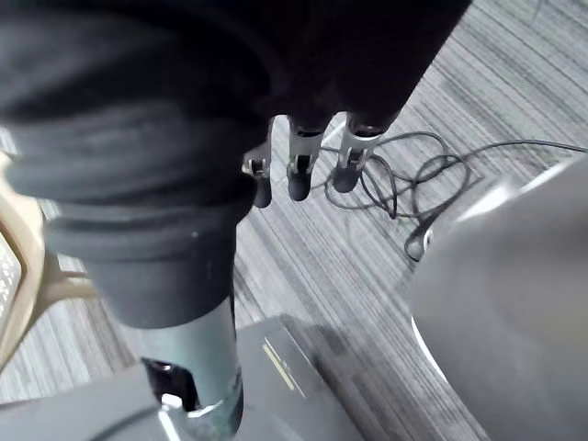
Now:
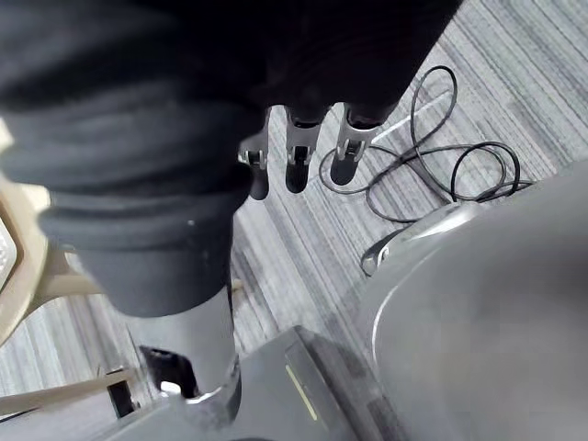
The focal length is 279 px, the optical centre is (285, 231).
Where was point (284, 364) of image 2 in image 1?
[261, 344]
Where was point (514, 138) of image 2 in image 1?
[447, 115]
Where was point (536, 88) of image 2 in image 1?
[461, 66]
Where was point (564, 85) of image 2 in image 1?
[487, 59]
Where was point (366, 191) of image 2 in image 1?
[325, 184]
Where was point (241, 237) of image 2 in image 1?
hidden
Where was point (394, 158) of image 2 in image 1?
hidden
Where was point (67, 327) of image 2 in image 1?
[91, 344]
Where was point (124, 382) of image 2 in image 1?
hidden
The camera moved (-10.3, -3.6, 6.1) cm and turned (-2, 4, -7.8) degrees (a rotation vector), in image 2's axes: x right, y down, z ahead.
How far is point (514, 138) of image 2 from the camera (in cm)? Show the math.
Match in image 1: (447, 115)
Lens distortion: small
Corrected for the turn = (447, 115) rotated by (2, -4, 7.8) degrees = (438, 130)
Shift in x = 438 - 514 = -76 px
Pixels from centre = 438 - 285 = 153 px
Depth = (focal length · move right - pixels from centre · move ahead) / shift = (279 · (-10.3) - 153 · 6.1) / (-76) = (-2873.7 - 933.3) / (-76) = -3807 / (-76) = 50.1 cm
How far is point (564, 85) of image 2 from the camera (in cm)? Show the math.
Match in image 1: (487, 59)
Lens distortion: too large to triangulate
Estimated depth ≈ 47.1 cm
